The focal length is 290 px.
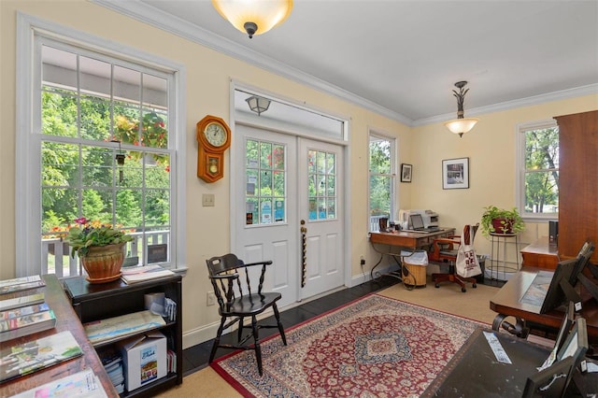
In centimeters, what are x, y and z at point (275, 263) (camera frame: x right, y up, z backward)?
(-26, -72, -321)

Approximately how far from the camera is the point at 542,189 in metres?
4.05

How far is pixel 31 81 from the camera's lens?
180 centimetres

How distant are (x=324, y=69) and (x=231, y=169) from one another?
1.56m

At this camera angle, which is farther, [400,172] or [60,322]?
[400,172]

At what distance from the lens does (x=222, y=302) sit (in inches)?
85.2

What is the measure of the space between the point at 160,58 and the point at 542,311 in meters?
2.98

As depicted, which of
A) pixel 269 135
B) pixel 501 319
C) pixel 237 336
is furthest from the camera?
pixel 269 135

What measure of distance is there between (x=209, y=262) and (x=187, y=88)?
4.78 ft

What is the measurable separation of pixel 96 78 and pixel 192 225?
1.29 meters

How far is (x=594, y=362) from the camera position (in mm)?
1051

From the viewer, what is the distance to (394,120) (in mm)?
4852

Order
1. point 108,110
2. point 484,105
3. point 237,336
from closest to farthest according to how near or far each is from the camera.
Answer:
1. point 108,110
2. point 237,336
3. point 484,105

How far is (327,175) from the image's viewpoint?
3.83 metres

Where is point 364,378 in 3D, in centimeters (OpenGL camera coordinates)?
(46, -125, -202)

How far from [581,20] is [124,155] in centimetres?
374

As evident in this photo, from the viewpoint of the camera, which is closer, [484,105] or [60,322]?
[60,322]

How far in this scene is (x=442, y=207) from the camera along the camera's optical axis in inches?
196

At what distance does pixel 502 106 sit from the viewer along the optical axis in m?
4.29

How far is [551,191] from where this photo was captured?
3.99 meters

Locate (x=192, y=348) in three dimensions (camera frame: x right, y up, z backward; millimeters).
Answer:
(-895, -1255, -2436)

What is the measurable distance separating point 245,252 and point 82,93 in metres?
1.85
